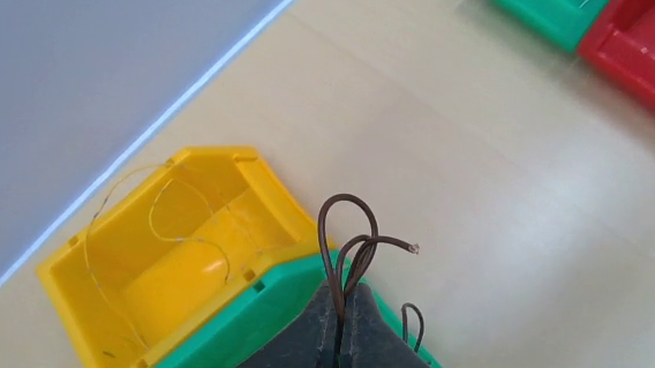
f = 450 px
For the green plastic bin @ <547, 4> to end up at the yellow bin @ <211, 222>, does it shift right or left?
left
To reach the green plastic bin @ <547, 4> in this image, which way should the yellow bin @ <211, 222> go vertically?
up
